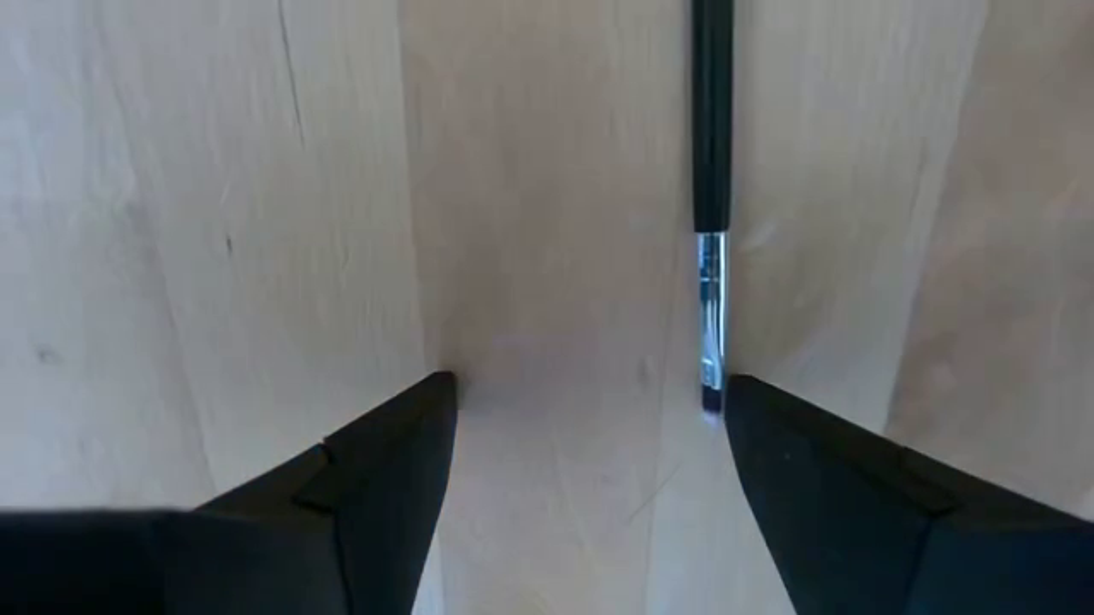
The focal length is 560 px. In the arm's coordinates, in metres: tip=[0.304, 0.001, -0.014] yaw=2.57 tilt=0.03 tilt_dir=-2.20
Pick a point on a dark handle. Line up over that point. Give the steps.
Dark handle: pixel (715, 139)
Where the gripper would land: (598, 398)
Offset right in the image ~ 0.017 m
Offset up in the image ~ 0.049 m
Image right, in the arm's axes = (cos(yaw), sin(yaw)) = (cos(2.57), sin(2.57)) = (-0.841, 0.541)
Image up, in the arm's axes = (-sin(yaw), cos(yaw)) = (-0.541, -0.841)
Move = offset right * image right + offset up * image up = 0.017 * (-0.841, 0.541) + 0.049 * (-0.541, -0.841) = (-0.041, -0.032) m
Target = tip + move = (0.304, 0.001) + (-0.041, -0.032) = (0.263, -0.031) m
Length of the move = sqrt((-0.041)**2 + (-0.032)**2) = 0.052 m
Lined up before the move (within 0.02 m)? 0.052 >= 0.02, so no
